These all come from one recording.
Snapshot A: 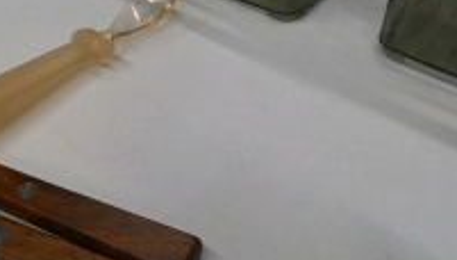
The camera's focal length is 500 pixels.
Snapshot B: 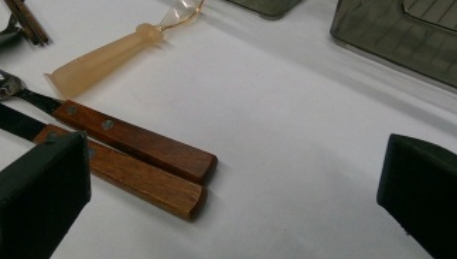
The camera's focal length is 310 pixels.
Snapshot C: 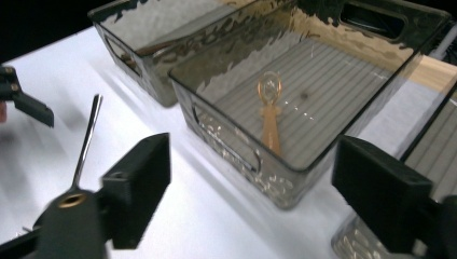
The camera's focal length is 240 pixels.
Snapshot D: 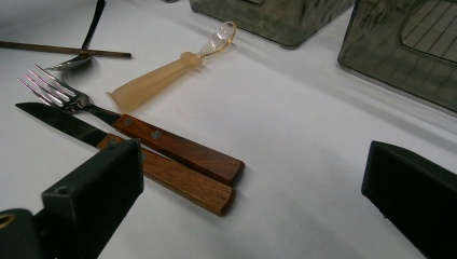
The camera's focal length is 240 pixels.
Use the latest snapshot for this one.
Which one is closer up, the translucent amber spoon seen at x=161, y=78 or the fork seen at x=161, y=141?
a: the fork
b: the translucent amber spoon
a: the fork

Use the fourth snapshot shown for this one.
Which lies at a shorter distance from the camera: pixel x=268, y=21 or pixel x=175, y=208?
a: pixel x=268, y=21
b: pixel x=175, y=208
b: pixel x=175, y=208

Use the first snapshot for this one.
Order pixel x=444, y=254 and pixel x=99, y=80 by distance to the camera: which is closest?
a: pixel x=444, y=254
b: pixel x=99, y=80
a: pixel x=444, y=254

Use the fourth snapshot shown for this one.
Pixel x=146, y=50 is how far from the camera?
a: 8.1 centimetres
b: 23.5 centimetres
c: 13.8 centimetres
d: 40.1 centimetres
b: 23.5 centimetres

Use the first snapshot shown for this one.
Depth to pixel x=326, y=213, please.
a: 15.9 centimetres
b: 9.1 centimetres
a: 15.9 centimetres

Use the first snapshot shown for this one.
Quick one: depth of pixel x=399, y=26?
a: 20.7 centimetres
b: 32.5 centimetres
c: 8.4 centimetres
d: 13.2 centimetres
a: 20.7 centimetres

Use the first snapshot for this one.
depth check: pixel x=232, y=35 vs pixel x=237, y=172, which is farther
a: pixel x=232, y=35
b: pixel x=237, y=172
a: pixel x=232, y=35

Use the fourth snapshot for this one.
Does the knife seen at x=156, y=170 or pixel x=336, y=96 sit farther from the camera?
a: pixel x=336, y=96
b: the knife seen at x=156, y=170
a: pixel x=336, y=96

